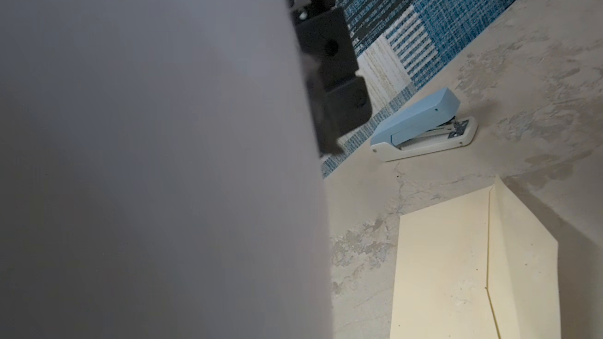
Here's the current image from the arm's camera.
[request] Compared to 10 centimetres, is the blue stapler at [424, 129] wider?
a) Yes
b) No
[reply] b) No
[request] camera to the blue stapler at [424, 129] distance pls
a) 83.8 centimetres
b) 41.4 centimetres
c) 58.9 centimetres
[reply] b) 41.4 centimetres
